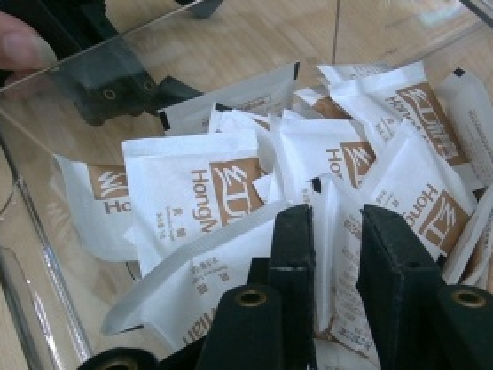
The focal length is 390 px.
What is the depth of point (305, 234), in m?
0.086
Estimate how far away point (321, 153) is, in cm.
14.8
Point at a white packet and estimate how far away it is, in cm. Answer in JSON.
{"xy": [98, 197], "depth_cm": 14.4}
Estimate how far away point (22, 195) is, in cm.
10.3
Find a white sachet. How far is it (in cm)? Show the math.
Pixel: (194, 172)
Edge pixels: (132, 207), (253, 192)
Span in pixels = √((253 − 132)² + (207 − 192)²) = 122 px
Actual span ≈ 4.3 cm
Distance = focal length × actual span ÷ span in pixels = 390 × 4.3 ÷ 122 = 13.7 cm
